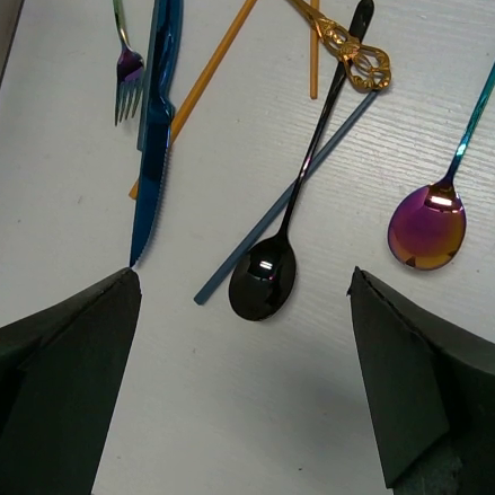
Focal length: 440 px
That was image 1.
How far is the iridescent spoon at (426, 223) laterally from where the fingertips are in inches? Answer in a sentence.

Compared with the fingertips, the iridescent spoon at (426, 223) sits off to the side by 3.7 inches to the right.

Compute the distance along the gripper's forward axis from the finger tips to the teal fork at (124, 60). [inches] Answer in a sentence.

Only counting the approach direction, the teal fork at (124, 60) is forward of the fingertip plane by 8.6 inches.

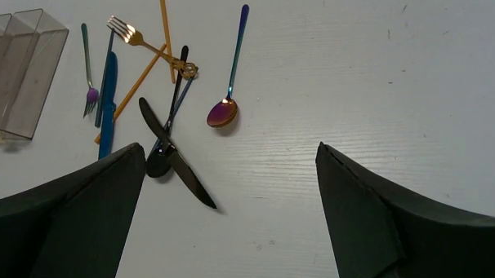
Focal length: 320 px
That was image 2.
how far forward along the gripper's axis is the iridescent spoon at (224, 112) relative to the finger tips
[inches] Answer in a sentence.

The approach-axis offset between the TCP and the iridescent spoon at (224, 112) is 7.3 inches.

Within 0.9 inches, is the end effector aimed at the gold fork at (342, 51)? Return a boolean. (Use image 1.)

False

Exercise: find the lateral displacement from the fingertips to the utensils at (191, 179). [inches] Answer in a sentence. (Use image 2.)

With respect to the gripper tips, the lateral displacement of the utensils at (191, 179) is 2.4 inches to the left.

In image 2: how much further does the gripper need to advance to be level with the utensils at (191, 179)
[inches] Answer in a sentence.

The utensils at (191, 179) lie ahead of the gripper tips, along the gripper axis, by 4.4 inches.

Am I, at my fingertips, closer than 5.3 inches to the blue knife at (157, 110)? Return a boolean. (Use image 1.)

False

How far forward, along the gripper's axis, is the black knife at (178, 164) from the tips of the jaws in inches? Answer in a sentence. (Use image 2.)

The axial distance from the jaws to the black knife at (178, 164) is 5.2 inches.

